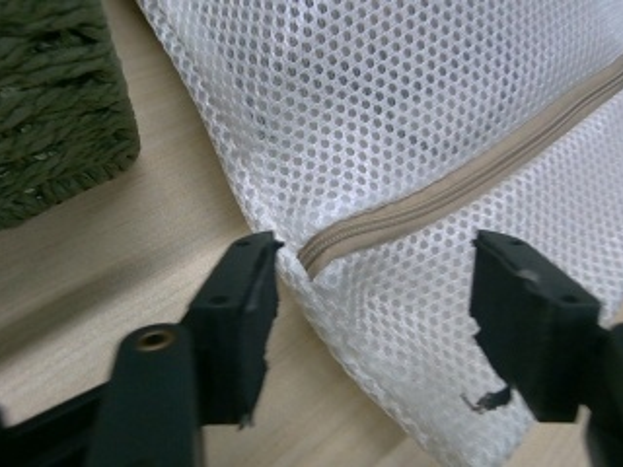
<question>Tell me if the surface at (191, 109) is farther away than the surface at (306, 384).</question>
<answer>Yep.</answer>
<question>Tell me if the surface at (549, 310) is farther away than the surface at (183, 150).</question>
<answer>Nope.</answer>
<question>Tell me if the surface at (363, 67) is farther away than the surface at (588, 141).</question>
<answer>Nope.</answer>
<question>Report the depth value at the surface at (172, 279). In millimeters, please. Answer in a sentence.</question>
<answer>I'd say 139 mm.</answer>
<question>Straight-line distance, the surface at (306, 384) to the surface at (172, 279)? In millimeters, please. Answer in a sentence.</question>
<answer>My estimate is 55 mm.</answer>
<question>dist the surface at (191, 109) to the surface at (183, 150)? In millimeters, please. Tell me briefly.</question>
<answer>20 mm</answer>
